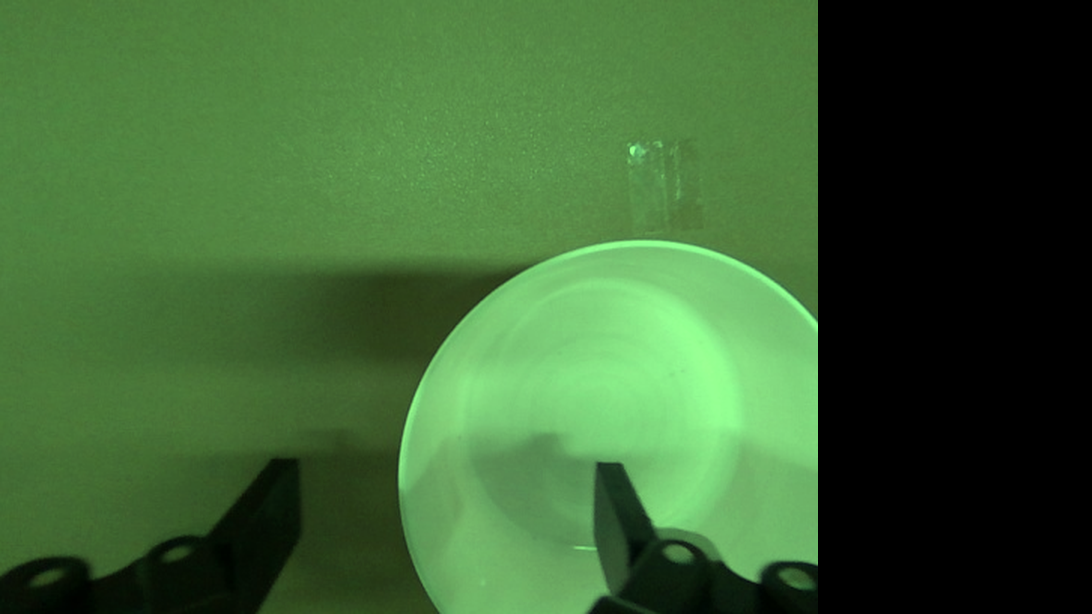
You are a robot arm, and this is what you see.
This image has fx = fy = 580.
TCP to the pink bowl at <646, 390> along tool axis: 18mm
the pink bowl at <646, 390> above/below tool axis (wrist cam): Up 20mm
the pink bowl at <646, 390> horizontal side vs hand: Right
